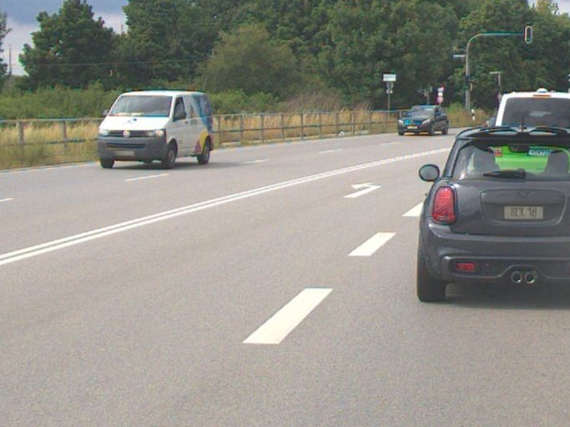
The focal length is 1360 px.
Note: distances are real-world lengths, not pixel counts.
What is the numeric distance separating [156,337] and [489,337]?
2.33m

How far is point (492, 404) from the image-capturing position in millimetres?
7210

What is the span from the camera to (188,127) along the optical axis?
122ft

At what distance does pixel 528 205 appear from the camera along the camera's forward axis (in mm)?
10459

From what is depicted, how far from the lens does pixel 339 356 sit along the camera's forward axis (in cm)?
883

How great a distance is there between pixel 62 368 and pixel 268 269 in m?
5.50

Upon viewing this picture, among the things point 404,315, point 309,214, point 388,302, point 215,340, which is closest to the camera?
point 215,340

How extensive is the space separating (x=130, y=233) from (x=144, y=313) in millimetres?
7450

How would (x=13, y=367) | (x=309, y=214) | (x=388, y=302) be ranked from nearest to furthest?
(x=13, y=367) < (x=388, y=302) < (x=309, y=214)

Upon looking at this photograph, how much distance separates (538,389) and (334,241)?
926cm

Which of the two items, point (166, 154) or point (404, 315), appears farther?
point (166, 154)

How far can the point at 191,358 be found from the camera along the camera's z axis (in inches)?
347

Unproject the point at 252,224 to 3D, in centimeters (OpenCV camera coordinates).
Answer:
(-43, 14, 1948)

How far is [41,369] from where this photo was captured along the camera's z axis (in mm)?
8409

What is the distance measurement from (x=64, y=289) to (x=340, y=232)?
6417 millimetres

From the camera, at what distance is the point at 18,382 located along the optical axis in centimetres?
816

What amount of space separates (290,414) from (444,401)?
0.85m

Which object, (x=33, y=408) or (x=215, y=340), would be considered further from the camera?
(x=215, y=340)

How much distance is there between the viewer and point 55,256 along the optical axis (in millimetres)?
15250

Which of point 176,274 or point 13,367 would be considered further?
point 176,274

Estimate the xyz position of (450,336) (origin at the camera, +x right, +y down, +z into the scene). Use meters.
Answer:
(1.17, 0.83, 9.66)

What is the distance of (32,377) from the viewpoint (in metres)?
8.21

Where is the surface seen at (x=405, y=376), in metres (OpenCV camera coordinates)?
(0.71, 0.92, 8.06)
